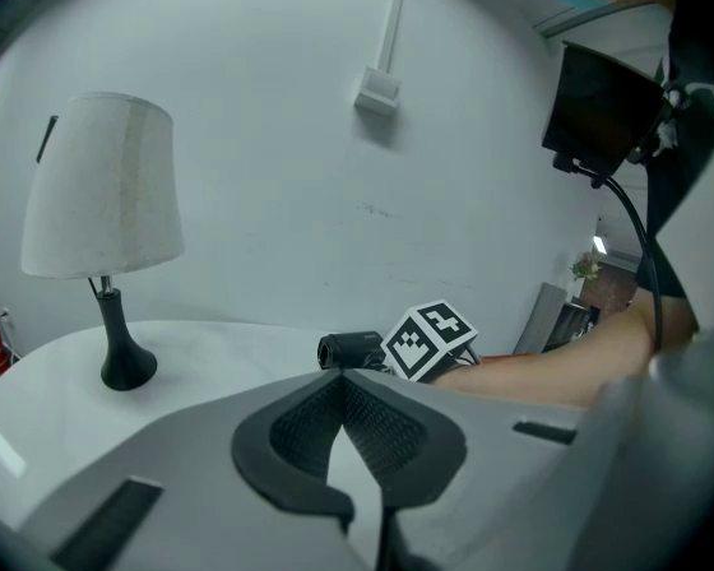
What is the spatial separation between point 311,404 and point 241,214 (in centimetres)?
39.3

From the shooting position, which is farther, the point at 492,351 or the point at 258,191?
the point at 492,351

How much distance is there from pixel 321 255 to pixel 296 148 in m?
0.235

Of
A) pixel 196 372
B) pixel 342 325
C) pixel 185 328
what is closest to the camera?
pixel 196 372

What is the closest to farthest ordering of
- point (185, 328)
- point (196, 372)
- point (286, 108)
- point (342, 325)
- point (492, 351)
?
point (196, 372) → point (286, 108) → point (185, 328) → point (342, 325) → point (492, 351)

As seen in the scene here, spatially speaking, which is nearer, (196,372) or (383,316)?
(196,372)

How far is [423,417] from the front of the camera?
6.2 centimetres

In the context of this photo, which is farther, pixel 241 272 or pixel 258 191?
pixel 241 272

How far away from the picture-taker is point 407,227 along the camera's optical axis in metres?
0.457

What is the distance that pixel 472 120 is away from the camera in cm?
40.7

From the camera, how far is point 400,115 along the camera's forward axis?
0.359 meters

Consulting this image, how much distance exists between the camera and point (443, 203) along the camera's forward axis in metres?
0.465

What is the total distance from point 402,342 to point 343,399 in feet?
0.439

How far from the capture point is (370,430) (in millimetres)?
81

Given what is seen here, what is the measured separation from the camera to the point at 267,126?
0.294 metres

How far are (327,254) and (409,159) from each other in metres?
0.302

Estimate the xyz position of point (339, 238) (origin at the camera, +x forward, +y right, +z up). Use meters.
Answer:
(0.418, -0.038, 0.104)

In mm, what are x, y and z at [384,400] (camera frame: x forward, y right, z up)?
(75, 12, -49)

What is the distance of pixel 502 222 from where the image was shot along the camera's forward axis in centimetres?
55.5

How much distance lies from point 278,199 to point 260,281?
0.593 feet

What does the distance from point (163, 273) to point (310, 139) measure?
440mm

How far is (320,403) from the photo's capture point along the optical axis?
0.083 m

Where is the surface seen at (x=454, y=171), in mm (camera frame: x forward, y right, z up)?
(445, 267, 305)
